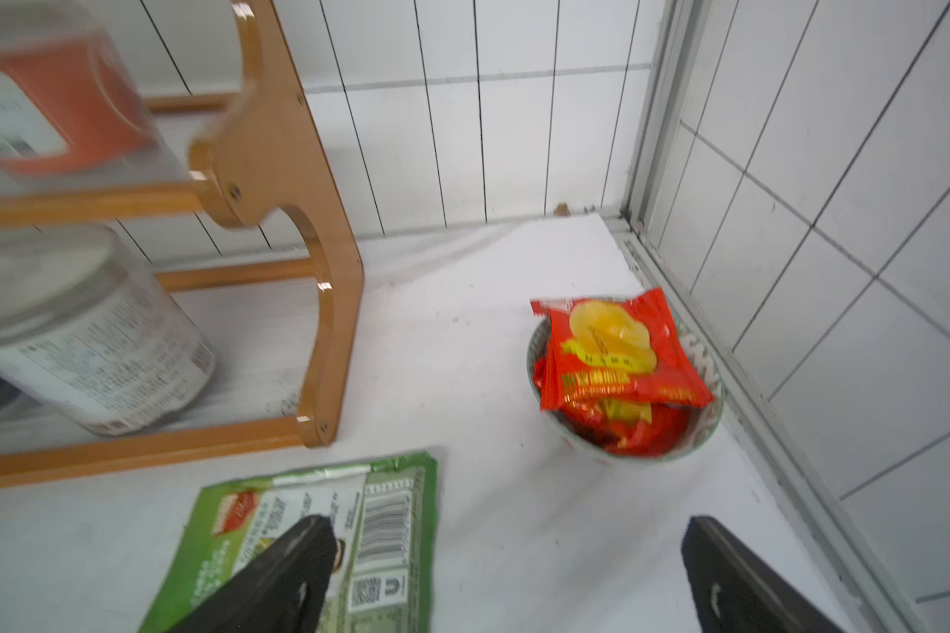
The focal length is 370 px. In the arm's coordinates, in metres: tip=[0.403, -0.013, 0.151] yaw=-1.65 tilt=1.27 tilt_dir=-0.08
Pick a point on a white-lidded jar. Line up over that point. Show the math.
White-lidded jar: pixel (103, 350)
Spot straight below the gripper: (514, 631)
Error right in the picture ≈ -0.231 m
Error up in the picture ≈ 0.106 m
Picture right, in the arm's axes = (cos(yaw), sin(yaw)) = (cos(-1.65), sin(-1.65)) = (-0.079, -0.997)
Picture up, in the arm's axes = (-sin(yaw), cos(yaw)) = (0.997, -0.079)
Move = error right × picture right + error up × picture up = -0.231 × (-0.079, -0.997) + 0.106 × (0.997, -0.079) = (0.124, 0.222) m
Goal = tip + move = (0.403, -0.013) + (0.124, 0.222) = (0.527, 0.209) m
Distance to move = √(0.124² + 0.222²) = 0.254 m
Lined up before the move (within 0.02 m)? 0.254 ≥ 0.02, so no
